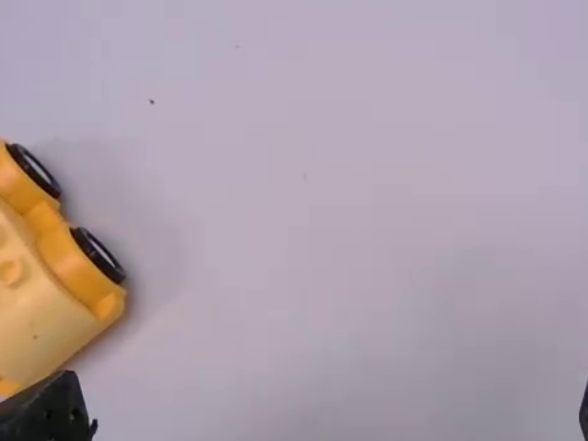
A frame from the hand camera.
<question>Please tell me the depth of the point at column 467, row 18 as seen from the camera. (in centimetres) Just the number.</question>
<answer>24.1</answer>
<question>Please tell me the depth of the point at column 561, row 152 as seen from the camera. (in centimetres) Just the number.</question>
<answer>21.5</answer>
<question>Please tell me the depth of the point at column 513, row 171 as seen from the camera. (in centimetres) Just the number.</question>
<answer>21.4</answer>
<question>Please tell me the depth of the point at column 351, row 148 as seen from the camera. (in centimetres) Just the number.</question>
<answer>22.3</answer>
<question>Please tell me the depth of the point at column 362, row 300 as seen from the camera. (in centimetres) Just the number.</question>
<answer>20.1</answer>
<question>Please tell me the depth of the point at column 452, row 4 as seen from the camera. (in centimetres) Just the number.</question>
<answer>24.4</answer>
